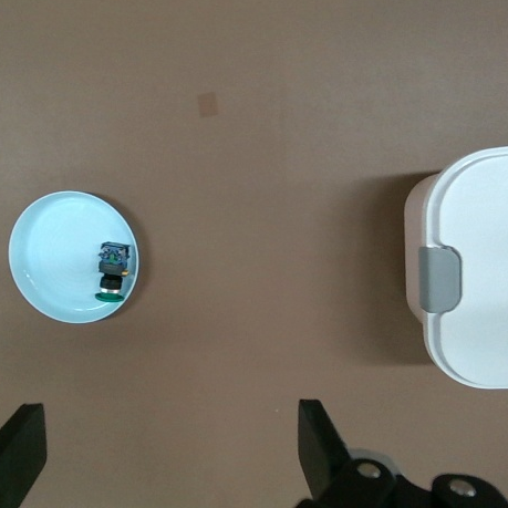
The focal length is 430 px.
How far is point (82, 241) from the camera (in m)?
0.596
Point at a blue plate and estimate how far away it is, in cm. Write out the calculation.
Location: (61, 230)
Edges: (74, 192), (74, 322)
Size in pixels = 322 - 192 = 130 px
Physical size ~ 18.3 cm
Distance from the camera = focal length * physical size / size in pixels = 430 * 18.3 / 130 = 60.5 cm
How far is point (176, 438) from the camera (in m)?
0.632
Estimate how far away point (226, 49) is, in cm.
54.1
